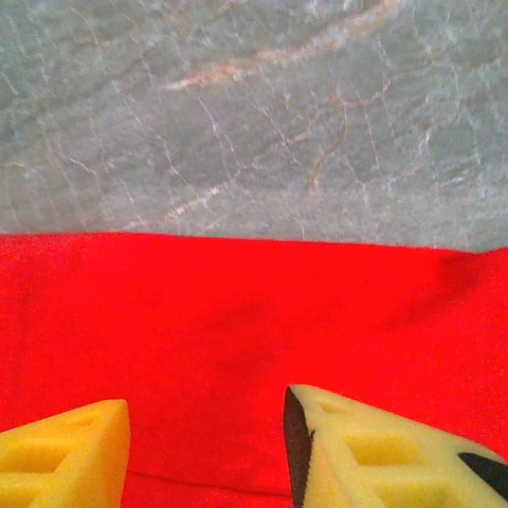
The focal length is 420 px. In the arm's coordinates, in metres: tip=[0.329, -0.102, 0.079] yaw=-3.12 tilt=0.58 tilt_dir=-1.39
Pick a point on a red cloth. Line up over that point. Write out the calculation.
Red cloth: pixel (192, 328)
Where the gripper would land: (225, 367)
Gap right in the image ≈ -0.013 m
Gap up in the image ≈ 0.014 m
Image right, in the arm's axes = (cos(yaw), sin(yaw)) = (cos(-3.12), sin(-3.12)) = (-1.000, -0.022)
Image up, in the arm's axes = (-sin(yaw), cos(yaw)) = (0.022, -1.000)
Move = gap right · image right + gap up · image up = -0.013 · (-1.000, -0.022) + 0.014 · (0.022, -1.000) = (0.013, -0.014) m
Goal = tip + move = (0.329, -0.102) + (0.013, -0.014) = (0.342, -0.116) m
Length of the move = √(0.013² + (-0.014)²) = 0.019 m
Lined up to begin with (within 0.02 m)? 0.019 < 0.02, so yes
